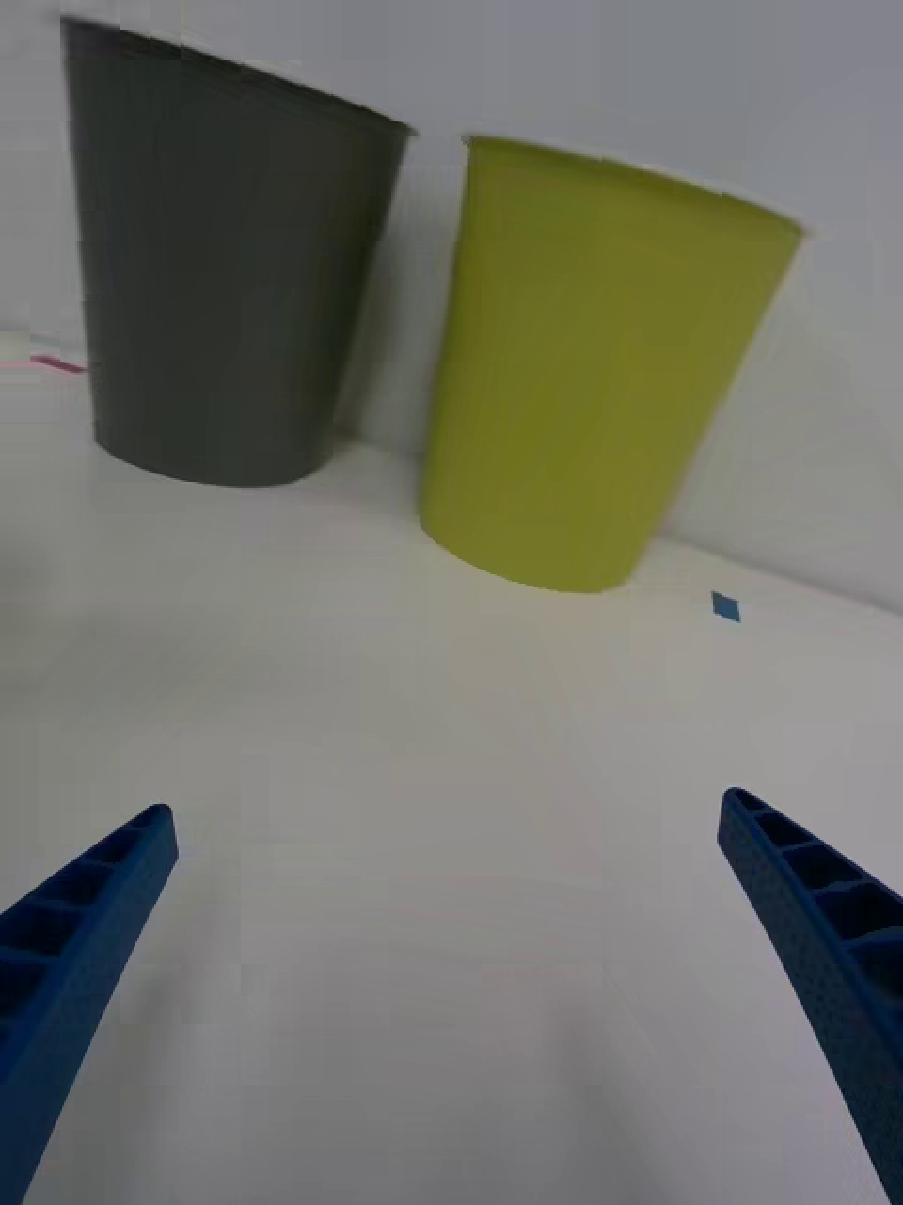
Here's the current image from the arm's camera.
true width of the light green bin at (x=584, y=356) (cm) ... 17
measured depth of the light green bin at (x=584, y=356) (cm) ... 39
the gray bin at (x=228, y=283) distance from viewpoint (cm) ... 41
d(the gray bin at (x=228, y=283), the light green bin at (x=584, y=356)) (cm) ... 20
